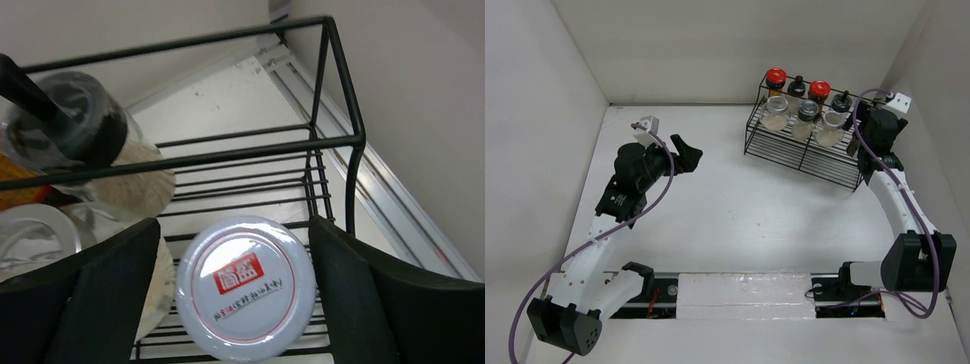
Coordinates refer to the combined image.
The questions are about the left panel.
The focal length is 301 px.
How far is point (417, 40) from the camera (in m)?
0.276
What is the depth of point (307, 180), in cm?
39.7
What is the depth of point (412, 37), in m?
0.280
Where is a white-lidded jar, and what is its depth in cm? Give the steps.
Location: (246, 287)
Endpoints: (176, 289), (315, 289)
Span in pixels = 315 - 176 = 139 px
Physical span ≈ 5.7 cm
Depth = focal length × physical span / span in pixels = 301 × 5.7 / 139 = 12.3 cm
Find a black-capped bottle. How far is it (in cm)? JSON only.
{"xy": [69, 122], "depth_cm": 15.0}
